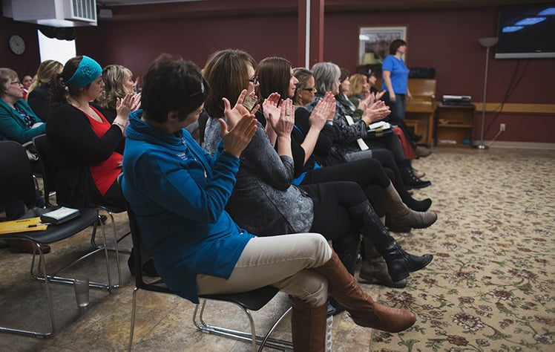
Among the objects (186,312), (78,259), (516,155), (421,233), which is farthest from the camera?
(516,155)

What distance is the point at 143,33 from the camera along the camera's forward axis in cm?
854

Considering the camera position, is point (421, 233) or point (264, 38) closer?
point (421, 233)

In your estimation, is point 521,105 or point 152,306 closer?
point 152,306

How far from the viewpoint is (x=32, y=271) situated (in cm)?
252

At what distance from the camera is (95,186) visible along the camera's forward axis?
2477 mm

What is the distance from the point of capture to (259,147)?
1637mm

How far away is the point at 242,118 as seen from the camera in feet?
4.60

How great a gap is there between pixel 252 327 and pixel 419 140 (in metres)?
5.71

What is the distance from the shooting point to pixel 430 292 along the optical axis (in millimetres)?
2314

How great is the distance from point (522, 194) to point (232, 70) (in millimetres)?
3514

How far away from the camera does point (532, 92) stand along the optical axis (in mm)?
6836

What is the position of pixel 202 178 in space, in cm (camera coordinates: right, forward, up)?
(-24, 141, -1)

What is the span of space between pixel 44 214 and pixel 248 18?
21.2 ft

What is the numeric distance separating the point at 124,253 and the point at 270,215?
1603 mm

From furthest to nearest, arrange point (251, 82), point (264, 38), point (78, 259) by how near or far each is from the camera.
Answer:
point (264, 38), point (78, 259), point (251, 82)

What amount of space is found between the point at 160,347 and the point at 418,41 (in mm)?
6642

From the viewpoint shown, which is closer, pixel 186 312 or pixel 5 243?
pixel 186 312

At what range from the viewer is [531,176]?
16.1 feet

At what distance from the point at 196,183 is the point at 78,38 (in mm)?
8151

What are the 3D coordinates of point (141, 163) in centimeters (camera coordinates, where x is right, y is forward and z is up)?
(-39, 127, 4)

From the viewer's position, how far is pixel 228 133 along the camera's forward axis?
1.41 meters

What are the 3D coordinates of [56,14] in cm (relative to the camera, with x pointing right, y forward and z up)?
(-329, 652, 240)
